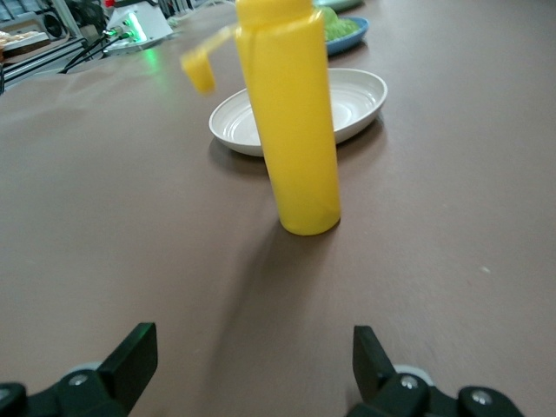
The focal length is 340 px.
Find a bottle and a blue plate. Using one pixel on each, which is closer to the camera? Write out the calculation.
Bottle: pixel (281, 43), depth ≈ 15.9 cm
Blue plate: pixel (339, 45), depth ≈ 55.0 cm
Depths: 15.9 < 55.0
Closer to the camera: bottle
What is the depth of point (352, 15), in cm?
80.9
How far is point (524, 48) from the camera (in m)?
0.43
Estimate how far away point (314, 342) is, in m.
0.18
